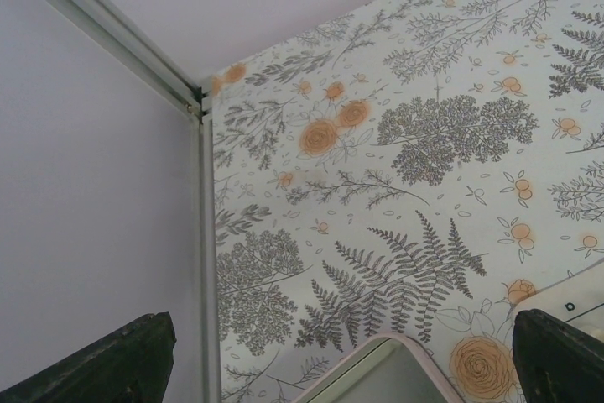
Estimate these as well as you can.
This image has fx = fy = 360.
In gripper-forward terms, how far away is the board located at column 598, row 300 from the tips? 11.2 cm
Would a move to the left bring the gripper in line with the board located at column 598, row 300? No
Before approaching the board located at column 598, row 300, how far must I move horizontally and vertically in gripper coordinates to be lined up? 16.5 cm right and 8.3 cm down
